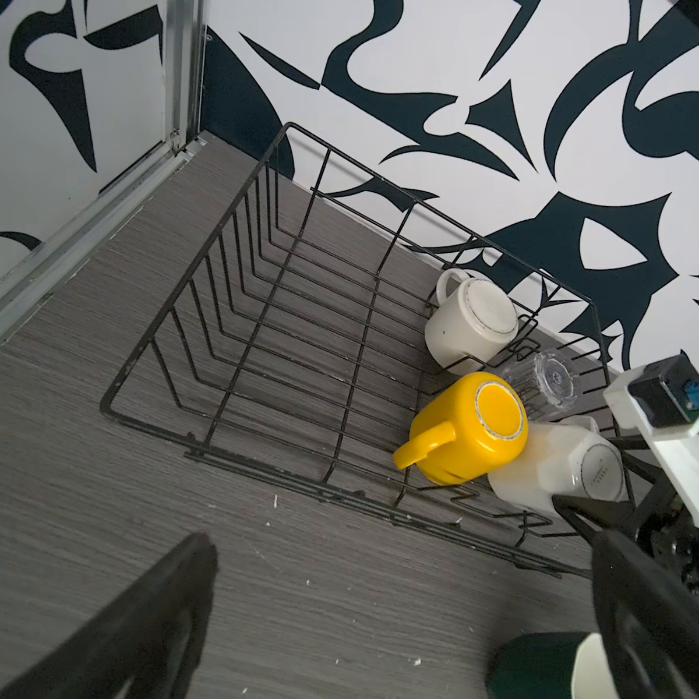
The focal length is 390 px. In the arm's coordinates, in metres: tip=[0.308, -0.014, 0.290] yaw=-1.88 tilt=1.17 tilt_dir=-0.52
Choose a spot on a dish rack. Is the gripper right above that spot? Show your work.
Dish rack: at (282, 372)
Where the gripper would land: (232, 620)
Gap right in the picture ≈ -0.001 m
Gap up in the picture ≈ 0.196 m
Picture right, in the arm's axes = (cos(yaw), sin(yaw)) = (cos(-1.88), sin(-1.88)) = (-0.304, -0.953)
Picture up, in the arm's axes = (-sin(yaw), cos(yaw)) = (0.953, -0.304)
Move = gap right × picture right + gap up × picture up = -0.001 × (-0.304, -0.953) + 0.196 × (0.953, -0.304) = (0.187, -0.059) m
Target = tip + move = (0.308, -0.014) + (0.187, -0.059) = (0.495, -0.073) m
Distance to move = √(0.187² + (-0.059)²) = 0.196 m
Lined up (within 0.02 m)? 0.196 ≥ 0.02, so no
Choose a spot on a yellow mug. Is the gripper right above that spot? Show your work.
Yellow mug: at (468, 433)
Where the gripper would land: (232, 620)
Gap right in the picture ≈ 0.140 m
Gap up in the picture ≈ 0.118 m
Picture right, in the arm's axes = (cos(yaw), sin(yaw)) = (cos(-1.88), sin(-1.88)) = (-0.304, -0.953)
Picture up, in the arm's axes = (-sin(yaw), cos(yaw)) = (0.953, -0.304)
Move = gap right × picture right + gap up × picture up = 0.140 × (-0.304, -0.953) + 0.118 × (0.953, -0.304) = (0.070, -0.169) m
Target = tip + move = (0.308, -0.014) + (0.070, -0.169) = (0.378, -0.183) m
Distance to move = √(0.070² + (-0.169)²) = 0.183 m
Lined up (within 0.02 m)? 0.183 ≥ 0.02, so no
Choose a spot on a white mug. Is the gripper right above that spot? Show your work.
White mug: at (472, 324)
Where the gripper would land: (232, 620)
Gap right in the picture ≈ 0.170 m
Gap up in the picture ≈ 0.245 m
Picture right, in the arm's axes = (cos(yaw), sin(yaw)) = (cos(-1.88), sin(-1.88)) = (-0.304, -0.953)
Picture up, in the arm's axes = (-sin(yaw), cos(yaw)) = (0.953, -0.304)
Move = gap right × picture right + gap up × picture up = 0.170 × (-0.304, -0.953) + 0.245 × (0.953, -0.304) = (0.182, -0.236) m
Target = tip + move = (0.308, -0.014) + (0.182, -0.236) = (0.490, -0.250) m
Distance to move = √(0.182² + (-0.236)²) = 0.298 m
Lined up (within 0.02 m)? 0.298 ≥ 0.02, so no
